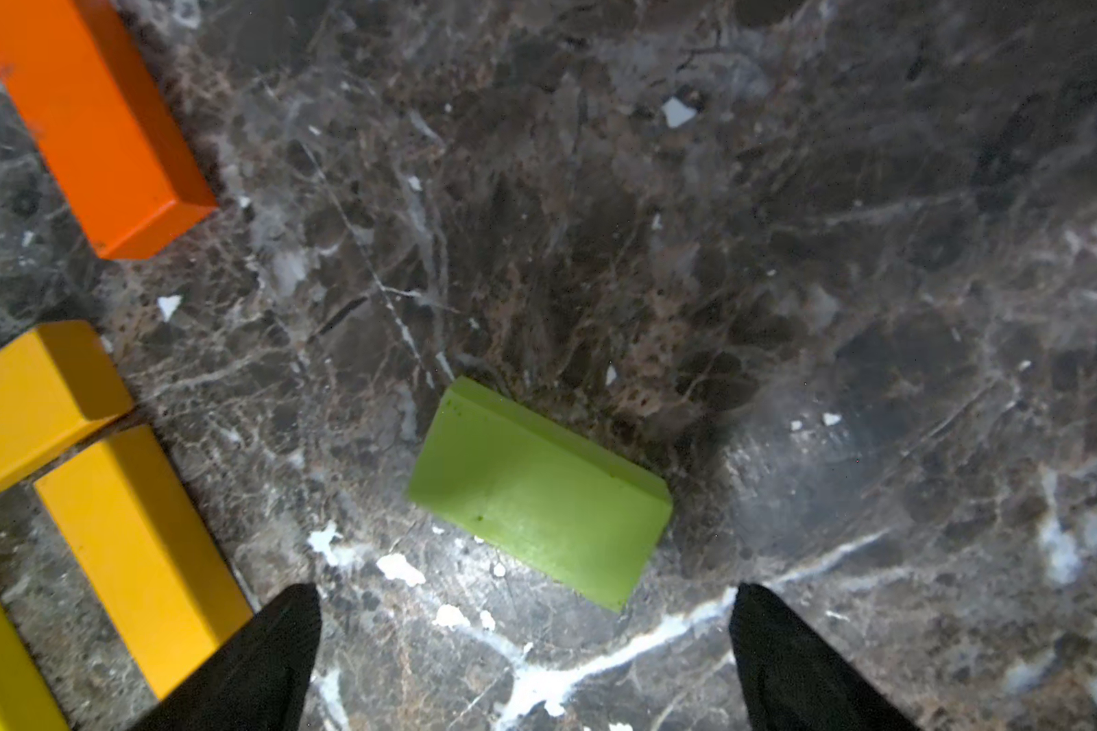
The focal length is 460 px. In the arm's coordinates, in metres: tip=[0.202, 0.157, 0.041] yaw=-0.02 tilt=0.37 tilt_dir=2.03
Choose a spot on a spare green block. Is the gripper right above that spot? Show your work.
Spare green block: pixel (538, 492)
Going straight down, the gripper lands at: (541, 539)
Error right in the image: about -0.001 m
Error up in the image: about 0.011 m
Image right, in the arm's axes = (cos(yaw), sin(yaw)) = (cos(-0.02), sin(-0.02)) = (1.000, -0.020)
Image up, in the arm's axes = (-sin(yaw), cos(yaw)) = (0.020, 1.000)
Move = error right * image right + error up * image up = -0.001 * (1.000, -0.020) + 0.011 * (0.020, 1.000) = (-0.001, 0.011) m
New position = tip + move = (0.202, 0.157) + (-0.001, 0.011) = (0.201, 0.168) m
Length of the move = sqrt((-0.001)^2 + 0.011^2) = 0.011 m
Lined up (within 0.02 m)? 0.011 < 0.02, so yes
